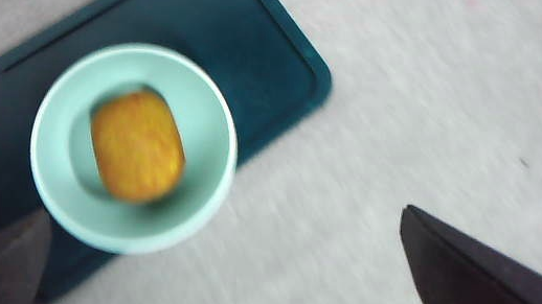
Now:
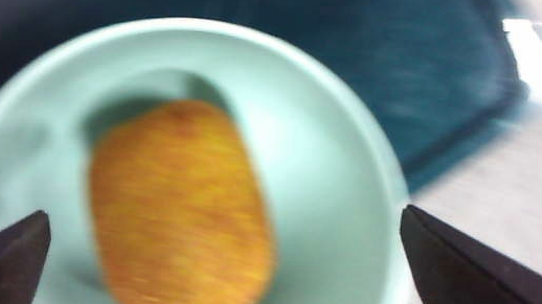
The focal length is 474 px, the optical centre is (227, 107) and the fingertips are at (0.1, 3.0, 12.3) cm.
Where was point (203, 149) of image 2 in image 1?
[146, 108]
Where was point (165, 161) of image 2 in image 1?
[128, 112]
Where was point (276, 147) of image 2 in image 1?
[185, 117]
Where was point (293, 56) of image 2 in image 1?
[188, 64]
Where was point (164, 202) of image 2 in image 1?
[127, 130]
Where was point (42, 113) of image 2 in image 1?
[70, 102]
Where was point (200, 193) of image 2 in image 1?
[144, 126]
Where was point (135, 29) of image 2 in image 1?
[114, 51]
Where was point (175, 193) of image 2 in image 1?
[132, 126]
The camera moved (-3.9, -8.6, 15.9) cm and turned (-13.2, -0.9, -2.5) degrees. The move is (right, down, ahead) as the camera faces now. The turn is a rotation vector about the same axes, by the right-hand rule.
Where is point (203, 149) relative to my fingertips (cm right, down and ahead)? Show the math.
In image 1: (146, 108)
Lens distortion: small
Without the rotation = (146, 108) rotated by (13.2, 0.9, 2.5) degrees = (154, -6)
Parallax in y = -6 − 149 = -155 px
Pixels from centre = -6 − 107 = -113 px
Depth = (focal length × move down − pixels from centre × move ahead) ÷ parallax = (474 × (-8.6) − (-113) × 15.9) ÷ (-155) = (-4076.4 − (-1796.7)) ÷ (-155) = -2279.7 ÷ (-155) = 14.7 cm
Right of the camera = (x − centre x) × depth ÷ focal length = (203 − 227) × 14.7 ÷ 474 = -0.7 cm
Down from the camera = (y − centre y) × depth ÷ focal length = (149 − 107) × 14.7 ÷ 474 = 1.3 cm
From the fingertips = (right, down, depth) − fingertips = (-0.7, 1.3, 14.7) − (0.1, 3.0, 12.3) = (-0.8, -1.7, 2.4) cm
Is that point where the fingertips would close? no
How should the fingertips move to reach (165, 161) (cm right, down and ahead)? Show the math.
In image 1: (128, 112)
Lens distortion: small
Without the rotation = (128, 112) rotated by (13.2, 0.9, 2.5) degrees = (136, -3)
Parallax in y = -3 − 161 = -164 px
Pixels from centre = -3 − 107 = -110 px
Depth = (focal length × move down − pixels from centre × move ahead) ÷ parallax = (474 × (-8.6) − (-110) × 15.9) ÷ (-164) = (-4076.4 − (-1749)) ÷ (-164) = -2327.4 ÷ (-164) = 14.2 cm
Right of the camera = (x − centre x) × depth ÷ focal length = (165 − 227) × 14.2 ÷ 474 = -1.9 cm
Down from the camera = (y − centre y) × depth ÷ focal length = (161 − 107) × 14.2 ÷ 474 = 1.6 cm
From the fingertips = (right, down, depth) − fingertips = (-1.9, 1.6, 14.2) − (0.1, 3.0, 12.3) = (-2.0, -1.4, 1.9) cm
Is that point where the fingertips would close? no
